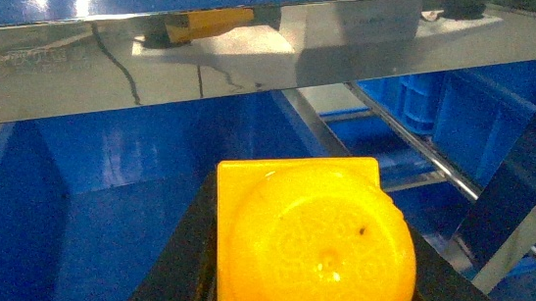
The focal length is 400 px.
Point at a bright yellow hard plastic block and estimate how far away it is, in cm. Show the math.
Position in the image: (315, 244)
Edges: (227, 242), (412, 242)
Apparent span = 412 - 227 = 185 px
Actual span ≈ 3.0 cm
Depth = focal length × actual span / apparent span = 400 × 3.0 / 185 = 6.5 cm
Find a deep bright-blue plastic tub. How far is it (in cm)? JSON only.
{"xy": [91, 187], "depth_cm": 61.8}
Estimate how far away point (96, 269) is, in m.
0.501
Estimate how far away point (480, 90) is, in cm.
57.1
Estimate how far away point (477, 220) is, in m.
0.345
